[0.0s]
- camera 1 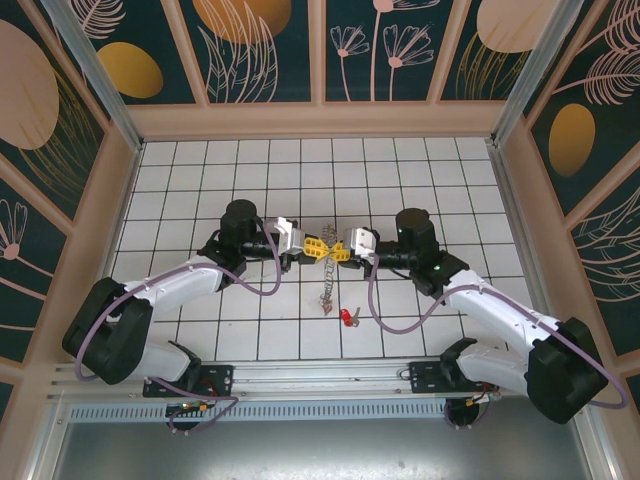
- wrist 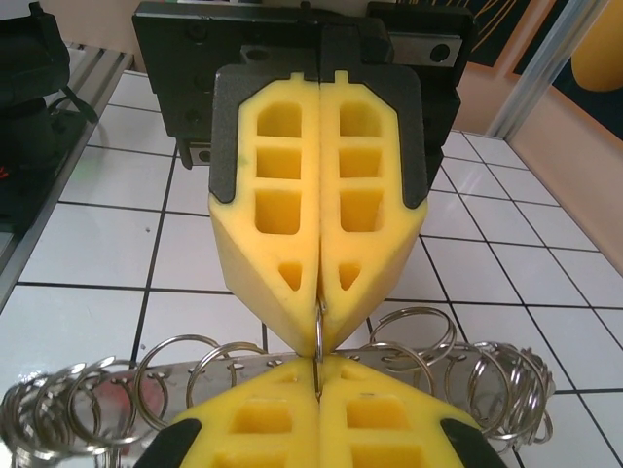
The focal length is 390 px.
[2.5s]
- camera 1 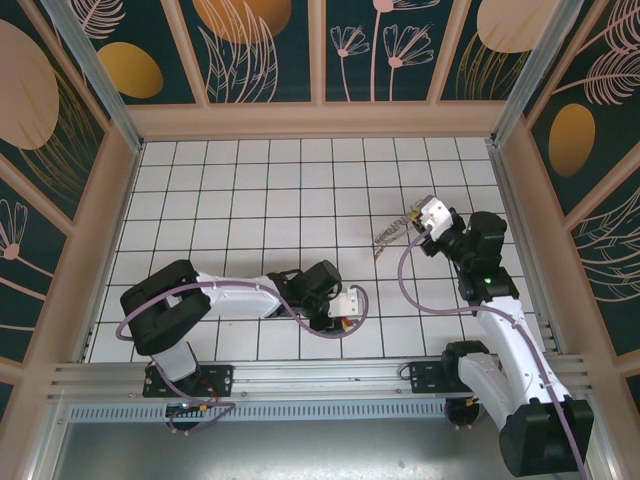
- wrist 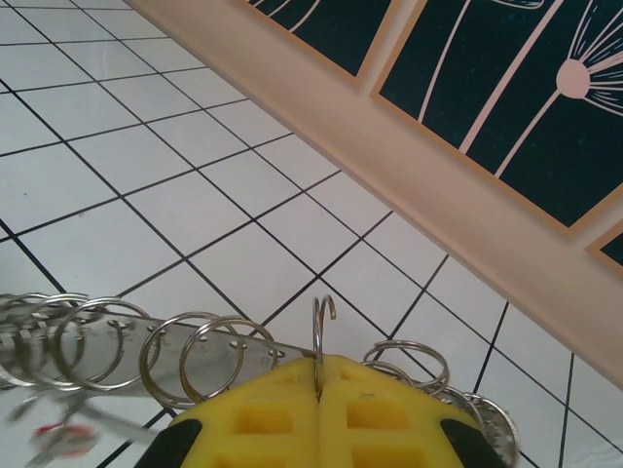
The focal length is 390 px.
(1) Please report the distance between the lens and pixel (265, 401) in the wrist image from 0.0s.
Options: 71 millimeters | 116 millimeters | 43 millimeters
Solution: 71 millimeters
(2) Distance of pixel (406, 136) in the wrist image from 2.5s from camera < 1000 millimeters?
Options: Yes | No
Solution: Yes
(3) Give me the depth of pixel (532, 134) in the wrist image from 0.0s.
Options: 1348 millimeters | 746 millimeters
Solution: 746 millimeters
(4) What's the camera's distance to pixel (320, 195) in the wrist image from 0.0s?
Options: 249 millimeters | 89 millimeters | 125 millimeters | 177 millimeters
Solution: 89 millimeters
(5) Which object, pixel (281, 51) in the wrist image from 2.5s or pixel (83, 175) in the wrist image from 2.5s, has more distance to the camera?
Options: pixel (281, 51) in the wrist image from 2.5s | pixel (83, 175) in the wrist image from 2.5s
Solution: pixel (281, 51) in the wrist image from 2.5s
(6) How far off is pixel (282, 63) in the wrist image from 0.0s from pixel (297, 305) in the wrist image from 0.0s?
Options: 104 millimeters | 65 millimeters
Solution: 65 millimeters
